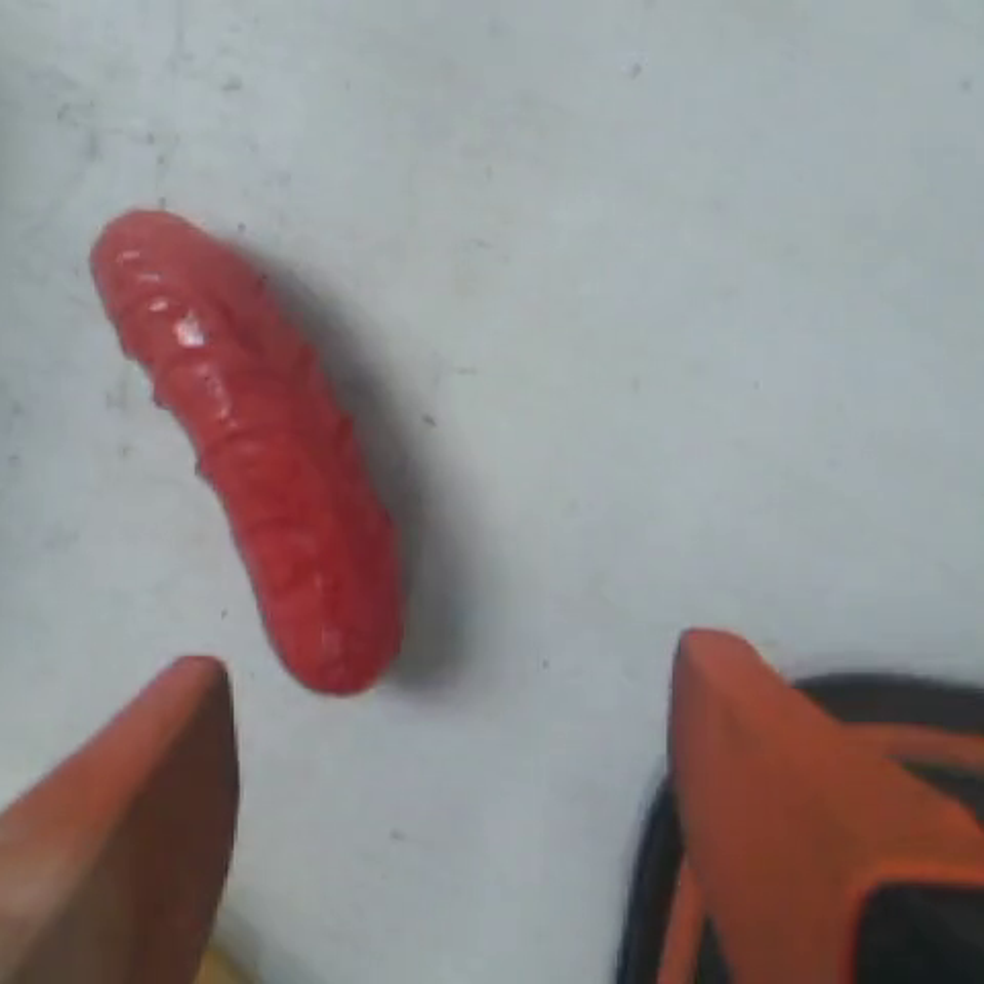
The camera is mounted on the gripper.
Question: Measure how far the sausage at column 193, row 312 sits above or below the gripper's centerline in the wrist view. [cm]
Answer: up: 3.6 centimeters

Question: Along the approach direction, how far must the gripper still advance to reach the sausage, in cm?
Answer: 6.4 centimeters

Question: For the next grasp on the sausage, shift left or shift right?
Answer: left

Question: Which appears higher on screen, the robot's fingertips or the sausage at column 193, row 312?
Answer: the sausage at column 193, row 312

